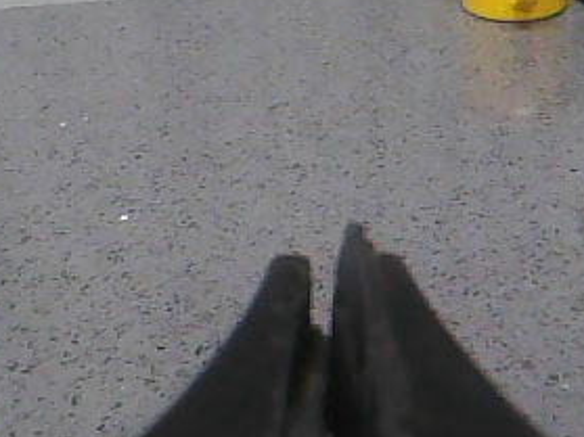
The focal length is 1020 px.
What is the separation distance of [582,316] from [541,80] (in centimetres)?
20.4

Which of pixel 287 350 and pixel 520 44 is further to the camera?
pixel 520 44

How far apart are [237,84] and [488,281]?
22.4 cm

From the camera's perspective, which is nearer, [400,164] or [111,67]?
[400,164]

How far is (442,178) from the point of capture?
468 mm

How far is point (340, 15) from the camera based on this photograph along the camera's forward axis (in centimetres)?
64.8

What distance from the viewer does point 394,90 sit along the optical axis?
0.550m

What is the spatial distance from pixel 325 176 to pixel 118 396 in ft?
0.513

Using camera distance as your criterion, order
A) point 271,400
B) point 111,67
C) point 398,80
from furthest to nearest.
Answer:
point 111,67 > point 398,80 > point 271,400

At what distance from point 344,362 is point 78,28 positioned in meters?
0.586

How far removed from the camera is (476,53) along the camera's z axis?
58.5 cm

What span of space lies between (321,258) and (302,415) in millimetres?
329

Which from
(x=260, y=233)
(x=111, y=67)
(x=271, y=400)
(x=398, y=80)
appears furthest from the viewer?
(x=111, y=67)

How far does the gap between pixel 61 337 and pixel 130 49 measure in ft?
0.899

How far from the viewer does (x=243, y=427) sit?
8.3 cm

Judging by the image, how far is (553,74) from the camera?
0.553 m

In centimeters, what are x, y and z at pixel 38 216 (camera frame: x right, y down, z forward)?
(-11.2, -0.2, 46.7)

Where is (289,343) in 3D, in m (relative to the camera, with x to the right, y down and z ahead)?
(0.000, 0.012, 0.099)

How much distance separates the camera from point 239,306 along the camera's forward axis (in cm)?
40.0

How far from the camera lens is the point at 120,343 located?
1.268 feet

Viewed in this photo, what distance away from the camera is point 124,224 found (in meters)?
0.455

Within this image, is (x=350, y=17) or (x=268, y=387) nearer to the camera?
(x=268, y=387)

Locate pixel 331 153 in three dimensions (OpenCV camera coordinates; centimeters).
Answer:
(1.9, -3.1, 49.5)
